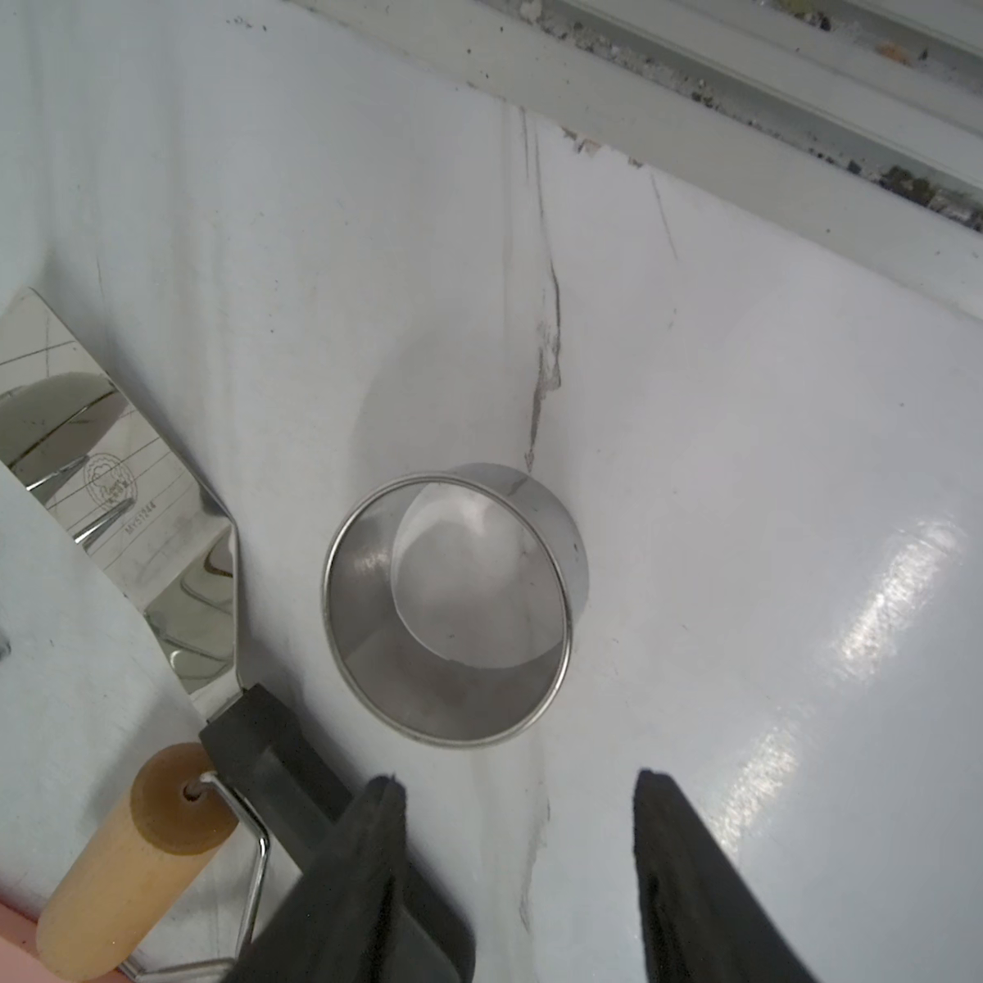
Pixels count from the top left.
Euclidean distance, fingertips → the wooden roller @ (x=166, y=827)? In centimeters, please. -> Roughly 16.1 centimeters.
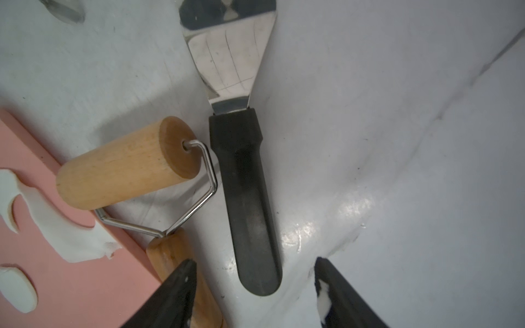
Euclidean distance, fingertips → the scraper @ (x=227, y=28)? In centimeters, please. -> Roughly 13.1 centimeters.
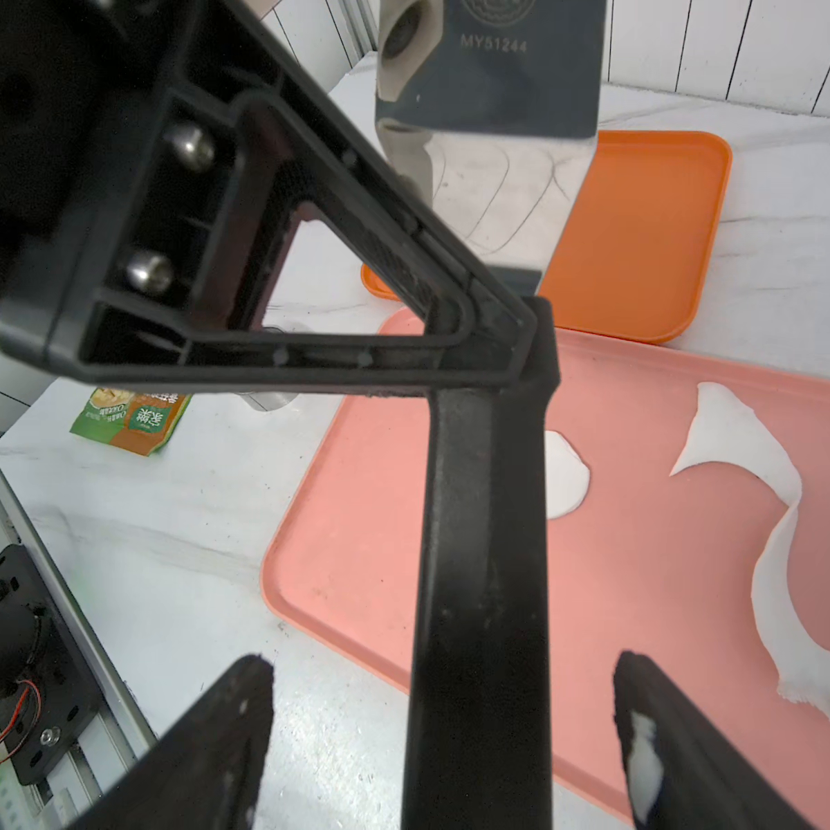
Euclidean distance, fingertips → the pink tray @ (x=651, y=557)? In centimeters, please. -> Roughly 24.5 centimeters.
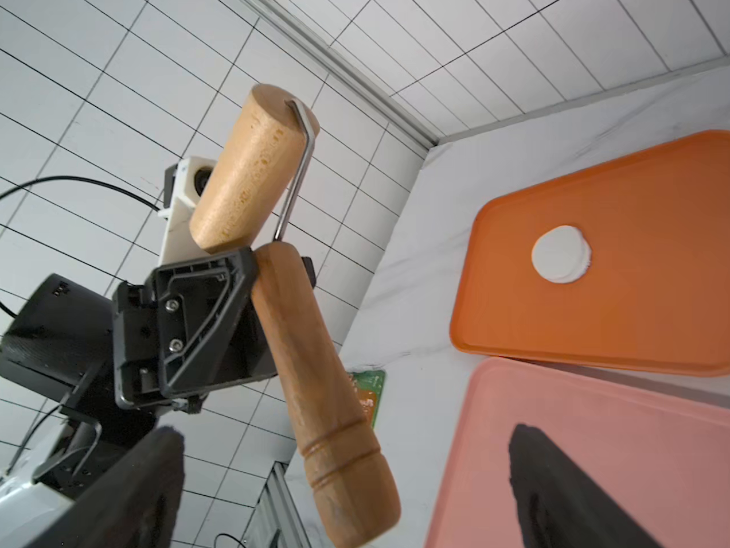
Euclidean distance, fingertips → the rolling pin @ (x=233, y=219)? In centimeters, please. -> Roughly 11.5 centimeters.
